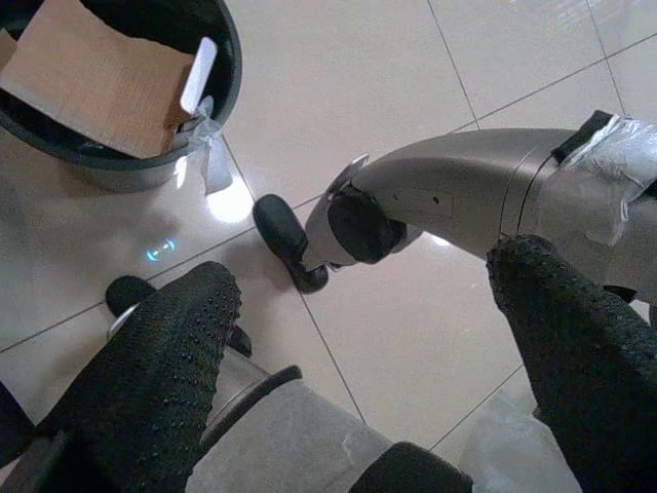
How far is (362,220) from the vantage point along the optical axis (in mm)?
366

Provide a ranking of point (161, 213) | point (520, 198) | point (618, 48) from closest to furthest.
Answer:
point (520, 198) → point (161, 213) → point (618, 48)

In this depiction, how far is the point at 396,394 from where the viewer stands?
2.435ft

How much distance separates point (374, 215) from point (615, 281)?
0.651 ft

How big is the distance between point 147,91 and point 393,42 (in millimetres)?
477

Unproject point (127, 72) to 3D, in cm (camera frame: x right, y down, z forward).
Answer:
(-22.4, -19.2, 45.2)

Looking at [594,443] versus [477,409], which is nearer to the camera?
[594,443]

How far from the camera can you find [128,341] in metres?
0.07

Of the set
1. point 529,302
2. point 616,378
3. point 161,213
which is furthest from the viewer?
point 161,213

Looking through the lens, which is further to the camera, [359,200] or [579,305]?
[359,200]

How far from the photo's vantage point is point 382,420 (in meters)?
0.73

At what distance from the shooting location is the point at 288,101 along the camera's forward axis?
0.67 metres

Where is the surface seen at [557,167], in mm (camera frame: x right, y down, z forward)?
(109, -38, 198)

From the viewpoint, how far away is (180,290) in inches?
3.23

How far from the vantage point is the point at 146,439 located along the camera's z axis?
6.0 centimetres

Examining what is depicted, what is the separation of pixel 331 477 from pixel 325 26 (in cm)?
71.2

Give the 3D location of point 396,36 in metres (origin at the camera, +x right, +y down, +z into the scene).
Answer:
(0.118, -0.385, 0.754)

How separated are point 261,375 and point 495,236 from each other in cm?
15.0

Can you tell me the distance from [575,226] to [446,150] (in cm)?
10.0

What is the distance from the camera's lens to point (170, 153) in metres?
0.43

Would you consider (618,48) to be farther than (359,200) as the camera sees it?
Yes

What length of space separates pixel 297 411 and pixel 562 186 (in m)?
0.16

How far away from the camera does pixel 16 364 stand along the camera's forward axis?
1.724 ft
